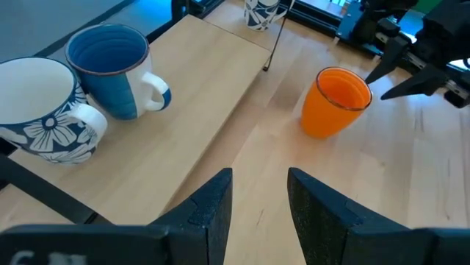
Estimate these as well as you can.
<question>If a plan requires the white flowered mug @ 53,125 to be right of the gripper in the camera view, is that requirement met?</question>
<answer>No.</answer>
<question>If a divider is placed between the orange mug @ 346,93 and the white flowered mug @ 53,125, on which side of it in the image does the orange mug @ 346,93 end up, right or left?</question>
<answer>Right.</answer>
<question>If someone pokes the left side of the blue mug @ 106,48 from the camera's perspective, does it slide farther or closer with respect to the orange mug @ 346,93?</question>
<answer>Closer.</answer>
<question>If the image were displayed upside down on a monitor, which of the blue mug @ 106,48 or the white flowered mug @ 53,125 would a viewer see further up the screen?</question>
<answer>The white flowered mug.</answer>
